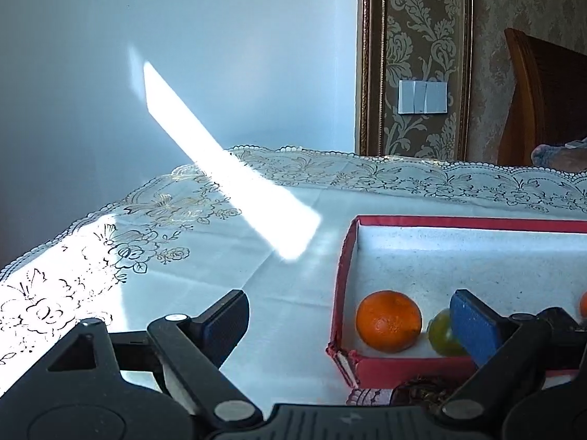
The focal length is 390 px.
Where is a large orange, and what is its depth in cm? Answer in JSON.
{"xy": [388, 321], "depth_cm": 23.1}
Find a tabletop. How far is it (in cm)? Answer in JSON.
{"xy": [94, 273], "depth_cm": 31.0}
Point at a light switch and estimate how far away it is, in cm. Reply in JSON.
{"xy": [422, 97], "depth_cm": 101.8}
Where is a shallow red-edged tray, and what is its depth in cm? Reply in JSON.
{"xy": [532, 224], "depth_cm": 37.3}
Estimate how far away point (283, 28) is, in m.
0.841
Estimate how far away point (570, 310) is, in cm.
28.0
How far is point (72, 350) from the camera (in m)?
0.071
